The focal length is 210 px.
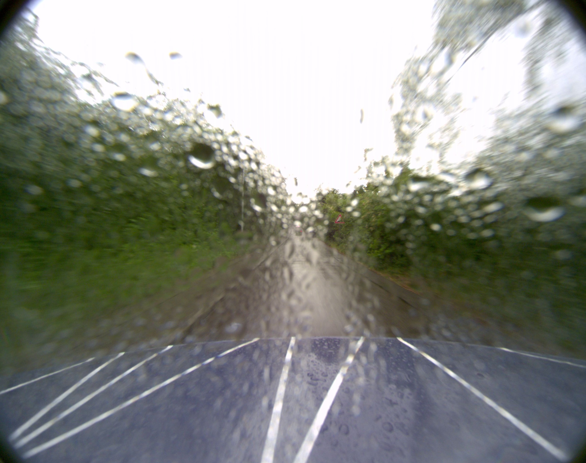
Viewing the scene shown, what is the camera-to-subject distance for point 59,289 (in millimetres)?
3542

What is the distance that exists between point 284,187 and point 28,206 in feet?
238

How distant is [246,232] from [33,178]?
12896 mm

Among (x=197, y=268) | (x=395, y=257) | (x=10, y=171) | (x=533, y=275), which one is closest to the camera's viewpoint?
(x=533, y=275)

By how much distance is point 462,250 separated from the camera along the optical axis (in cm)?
428

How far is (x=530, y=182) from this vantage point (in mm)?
3829

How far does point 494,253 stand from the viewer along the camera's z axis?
145 inches

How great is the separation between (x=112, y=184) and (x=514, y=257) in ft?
30.6

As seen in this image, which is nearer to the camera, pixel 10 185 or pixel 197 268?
pixel 10 185

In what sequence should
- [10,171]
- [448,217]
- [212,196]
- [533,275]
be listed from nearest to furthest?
[533,275] → [10,171] → [448,217] → [212,196]

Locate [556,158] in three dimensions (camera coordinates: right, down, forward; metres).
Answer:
(4.30, -1.24, 3.38)

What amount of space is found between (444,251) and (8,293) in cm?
733

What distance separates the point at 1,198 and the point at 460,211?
26.2 feet

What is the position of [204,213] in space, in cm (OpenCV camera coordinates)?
(-450, -101, 1035)

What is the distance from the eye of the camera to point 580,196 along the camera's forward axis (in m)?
2.73

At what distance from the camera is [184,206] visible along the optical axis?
349 inches

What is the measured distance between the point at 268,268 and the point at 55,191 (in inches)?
275

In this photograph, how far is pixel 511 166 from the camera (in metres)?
3.98

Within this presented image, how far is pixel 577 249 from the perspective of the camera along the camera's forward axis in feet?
8.85

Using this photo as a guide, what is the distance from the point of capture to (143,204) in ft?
22.3

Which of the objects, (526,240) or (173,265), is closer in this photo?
(526,240)

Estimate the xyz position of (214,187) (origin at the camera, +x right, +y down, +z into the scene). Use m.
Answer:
(-4.85, -2.80, 12.55)
